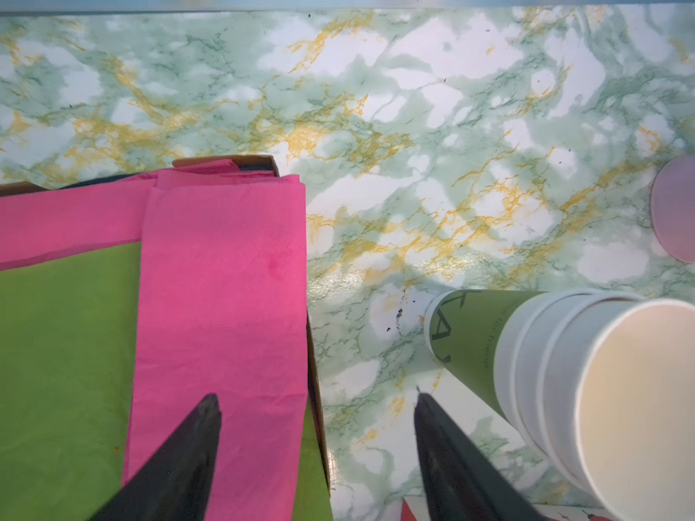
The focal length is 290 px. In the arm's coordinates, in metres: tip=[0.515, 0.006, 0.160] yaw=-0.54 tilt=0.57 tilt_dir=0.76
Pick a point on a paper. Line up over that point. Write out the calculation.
Paper: pixel (38, 326)
Where the gripper would land: (280, 325)
Offset right in the picture ~ -0.144 m
Offset up in the picture ~ 0.012 m
Picture right, in the arm's axes = (cos(yaw), sin(yaw)) = (cos(-0.54), sin(-0.54)) = (0.858, -0.514)
Picture up, in the arm's axes = (-sin(yaw), cos(yaw)) = (0.514, 0.858)
Move = offset right * picture right + offset up * picture up = -0.144 * (0.858, -0.514) + 0.012 * (0.514, 0.858) = (-0.117, 0.084) m
New position = tip + move = (0.515, 0.006) + (-0.117, 0.084) = (0.398, 0.090) m
Length of the move = sqrt((-0.117)**2 + 0.084**2) = 0.144 m
Already lined up (within 0.02 m)? 0.144 >= 0.02, so no
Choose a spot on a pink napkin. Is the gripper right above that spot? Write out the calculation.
Pink napkin: pixel (223, 237)
Where the gripper would land: (280, 325)
Offset right in the picture ~ -0.039 m
Offset up in the picture ~ 0.062 m
Picture right, in the arm's axes = (cos(yaw), sin(yaw)) = (cos(-0.54), sin(-0.54)) = (0.858, -0.514)
Picture up, in the arm's axes = (-sin(yaw), cos(yaw)) = (0.514, 0.858)
Move = offset right * picture right + offset up * picture up = -0.039 * (0.858, -0.514) + 0.062 * (0.514, 0.858) = (-0.002, 0.073) m
New position = tip + move = (0.515, 0.006) + (-0.002, 0.073) = (0.513, 0.079) m
Length of the move = sqrt((-0.002)**2 + 0.073**2) = 0.073 m
Lined up (within 0.02 m)? 0.073 >= 0.02, so no
